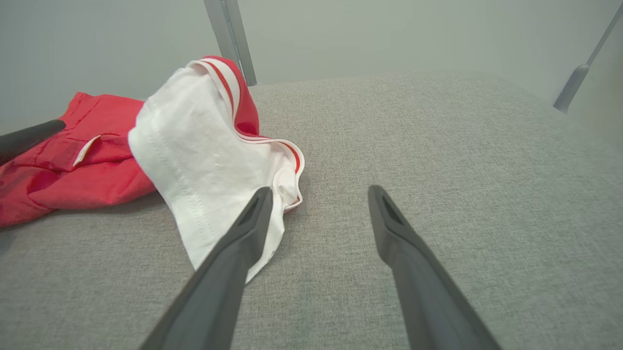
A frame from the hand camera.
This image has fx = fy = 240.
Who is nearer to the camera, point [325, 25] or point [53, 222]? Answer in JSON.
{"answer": "point [53, 222]"}
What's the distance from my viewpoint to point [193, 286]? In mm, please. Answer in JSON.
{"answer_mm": 63}
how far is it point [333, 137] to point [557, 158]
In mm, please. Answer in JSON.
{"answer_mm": 205}
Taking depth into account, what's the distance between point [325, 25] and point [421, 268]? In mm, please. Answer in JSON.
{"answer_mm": 596}
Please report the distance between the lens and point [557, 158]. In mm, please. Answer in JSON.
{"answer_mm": 209}
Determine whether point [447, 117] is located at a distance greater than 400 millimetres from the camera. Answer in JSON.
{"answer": false}
